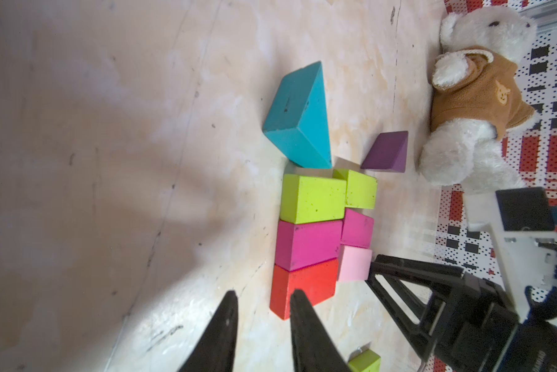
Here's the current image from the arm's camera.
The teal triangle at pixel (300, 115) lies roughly 9 cm from the fingertips.
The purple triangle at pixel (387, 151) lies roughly 19 cm from the fingertips.
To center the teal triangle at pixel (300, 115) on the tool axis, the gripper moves 2 cm to the right and 7 cm up.
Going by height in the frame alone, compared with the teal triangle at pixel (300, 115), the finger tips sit lower.
